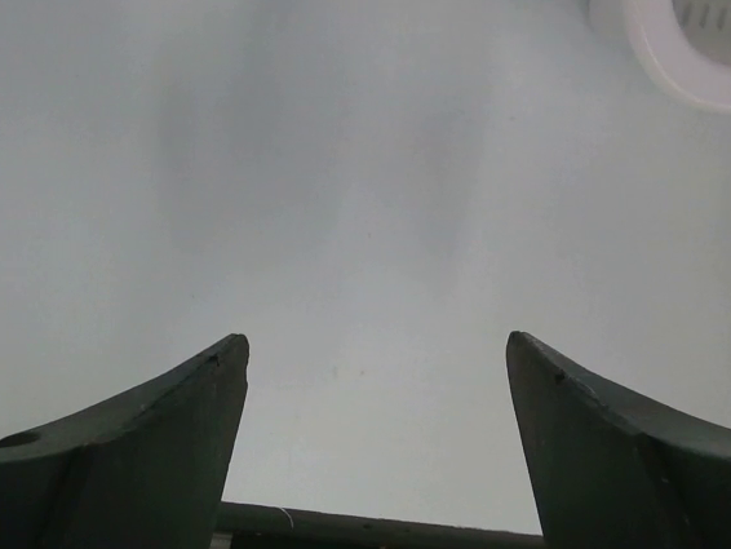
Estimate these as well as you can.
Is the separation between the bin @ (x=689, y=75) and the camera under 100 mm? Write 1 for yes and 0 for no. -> 0
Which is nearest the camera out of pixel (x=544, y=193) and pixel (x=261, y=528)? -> Pretty sure it's pixel (x=544, y=193).
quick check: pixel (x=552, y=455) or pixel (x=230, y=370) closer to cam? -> Pixel (x=552, y=455) is nearer the lens.
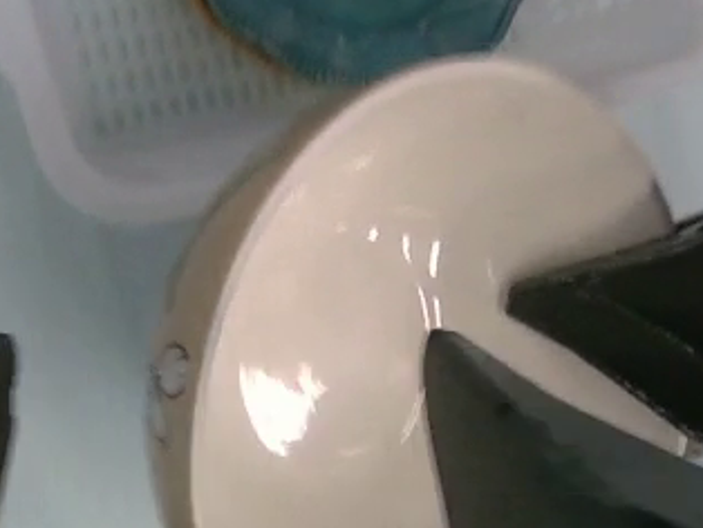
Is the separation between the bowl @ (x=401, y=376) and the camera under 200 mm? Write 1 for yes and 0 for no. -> 0
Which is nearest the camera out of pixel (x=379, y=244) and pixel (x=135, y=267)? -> Pretty sure it's pixel (x=379, y=244).
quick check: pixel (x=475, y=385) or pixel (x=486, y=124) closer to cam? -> Pixel (x=475, y=385) is nearer the lens.
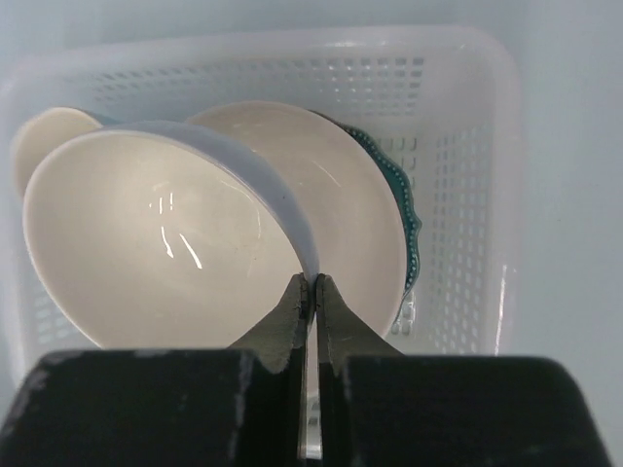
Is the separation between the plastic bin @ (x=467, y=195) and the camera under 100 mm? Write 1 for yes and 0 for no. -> 0
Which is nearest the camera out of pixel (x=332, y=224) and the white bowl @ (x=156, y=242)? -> Pretty sure it's the white bowl @ (x=156, y=242).
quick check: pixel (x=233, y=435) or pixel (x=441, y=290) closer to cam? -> Pixel (x=233, y=435) is nearer the lens.
